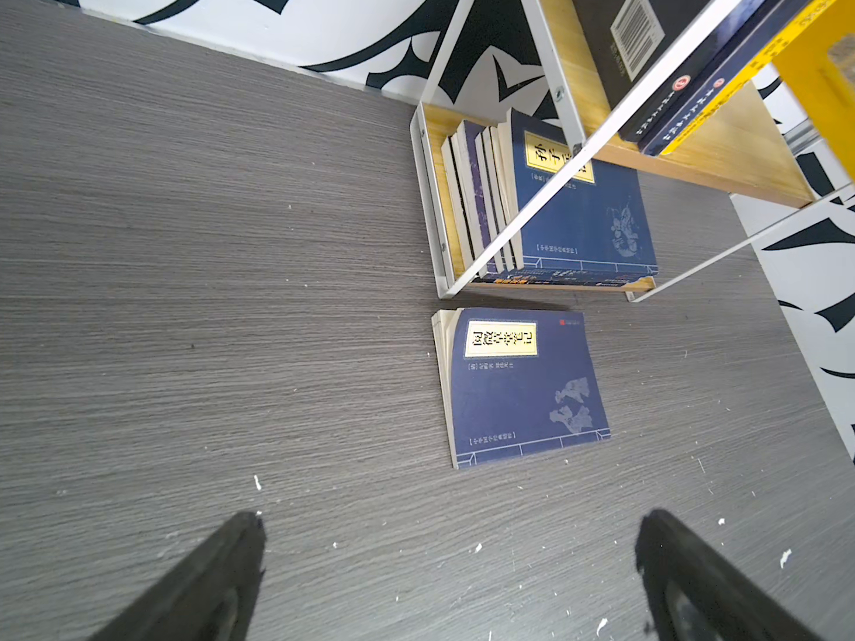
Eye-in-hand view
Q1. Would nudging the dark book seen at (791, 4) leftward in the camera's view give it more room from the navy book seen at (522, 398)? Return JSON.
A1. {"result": "no"}

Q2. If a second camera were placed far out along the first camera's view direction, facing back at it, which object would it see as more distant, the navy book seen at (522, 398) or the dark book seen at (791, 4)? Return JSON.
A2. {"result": "the dark book"}

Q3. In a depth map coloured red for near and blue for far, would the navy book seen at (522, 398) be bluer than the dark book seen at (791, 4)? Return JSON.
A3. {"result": "yes"}

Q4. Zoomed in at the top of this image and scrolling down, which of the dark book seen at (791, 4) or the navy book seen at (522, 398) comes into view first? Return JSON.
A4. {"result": "the dark book"}

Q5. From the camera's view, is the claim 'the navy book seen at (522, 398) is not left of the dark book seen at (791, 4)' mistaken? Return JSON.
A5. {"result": "yes"}

